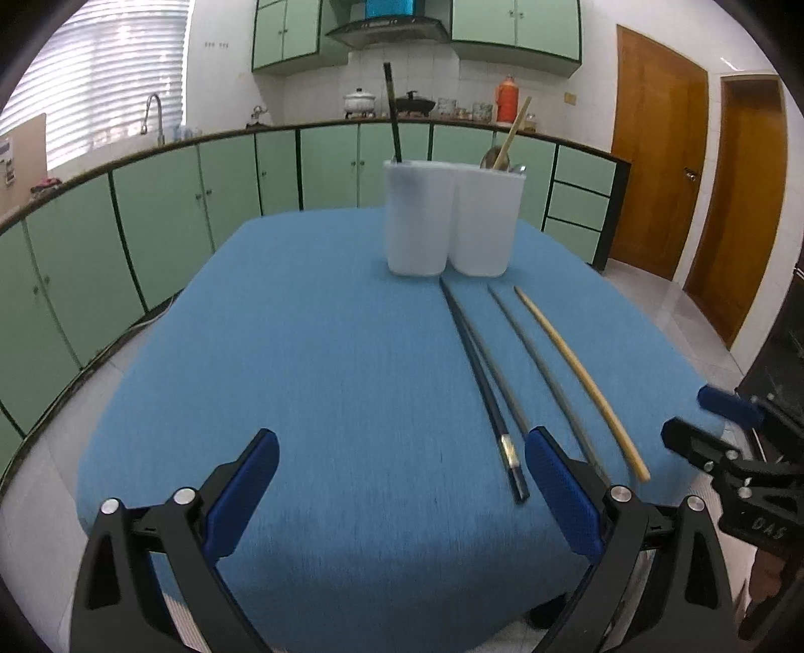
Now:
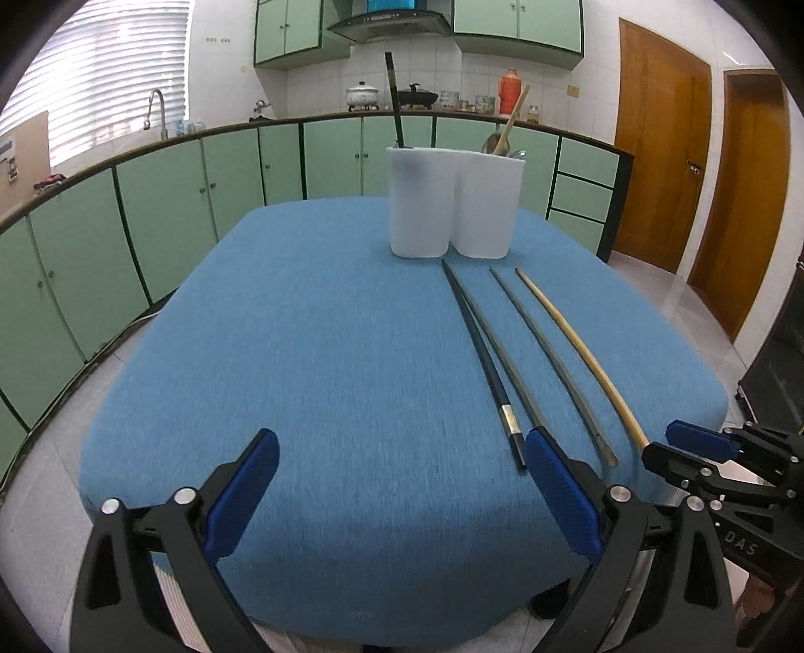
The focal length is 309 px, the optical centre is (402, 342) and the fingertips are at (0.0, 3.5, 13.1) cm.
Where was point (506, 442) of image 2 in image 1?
[505, 475]
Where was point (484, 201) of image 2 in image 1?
[483, 218]
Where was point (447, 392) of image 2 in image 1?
[445, 422]
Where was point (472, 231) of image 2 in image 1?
[470, 248]
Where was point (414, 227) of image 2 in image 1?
[412, 244]
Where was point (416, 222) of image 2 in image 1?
[413, 239]
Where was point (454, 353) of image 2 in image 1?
[452, 380]
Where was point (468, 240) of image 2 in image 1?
[466, 258]
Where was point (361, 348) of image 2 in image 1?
[358, 374]
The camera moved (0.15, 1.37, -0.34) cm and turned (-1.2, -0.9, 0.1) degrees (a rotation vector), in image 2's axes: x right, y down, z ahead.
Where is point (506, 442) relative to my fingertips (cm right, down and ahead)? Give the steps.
In image 1: (505, 475)
Lens distortion: too large to triangulate
Estimated depth ≈ 15.8 cm
Right of the camera ≈ 5.8 cm
Down from the camera ≈ 5.6 cm
Offset = (right, down, depth) - fingertips = (5.8, 5.6, 15.8) - (0.0, 3.5, 13.1) = (5.8, 2.1, 2.7) cm
Between the fingers? no
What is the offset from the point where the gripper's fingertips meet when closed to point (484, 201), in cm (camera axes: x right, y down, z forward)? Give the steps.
In image 1: (483, 218)
Lens distortion: too large to triangulate
Estimated depth ≈ 29.8 cm
Right of the camera ≈ 8.8 cm
Down from the camera ≈ -15.0 cm
Offset = (right, down, depth) - fingertips = (8.8, -15.0, 29.8) - (0.0, 3.5, 13.1) = (8.8, -18.5, 16.7) cm
Between the fingers? no
